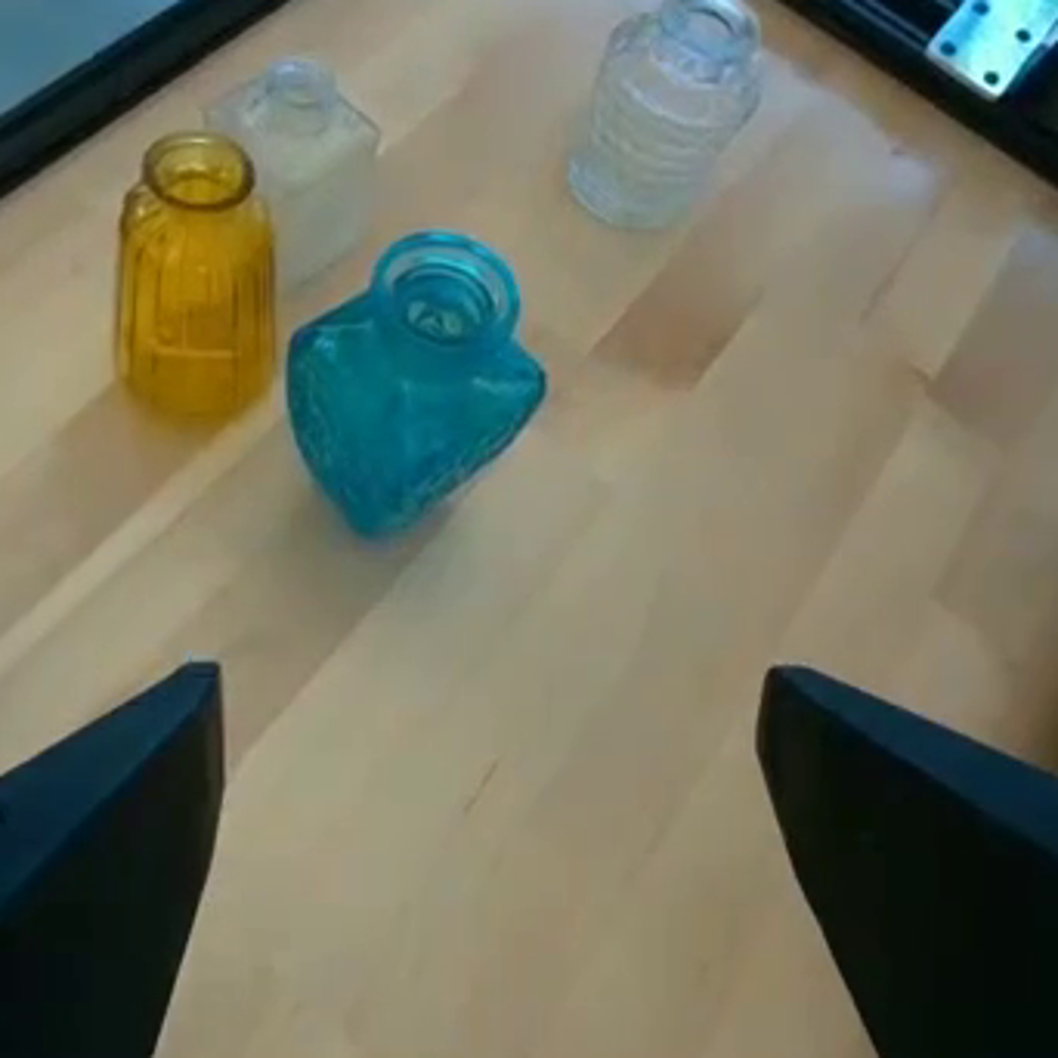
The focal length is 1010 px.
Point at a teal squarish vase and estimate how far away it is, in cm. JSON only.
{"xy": [412, 378], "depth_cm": 32.2}
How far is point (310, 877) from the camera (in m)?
0.349
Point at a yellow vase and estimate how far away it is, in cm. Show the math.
Pixel: (193, 307)
Endpoints: (119, 275), (273, 275)
Apparent size = 273 − 119 = 154 px
True size ≈ 5.5 cm
Depth = focal length × true size ÷ apparent size = 1010 × 5.5 ÷ 154 = 36.1 cm
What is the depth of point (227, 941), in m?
0.336
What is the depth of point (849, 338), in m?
0.506
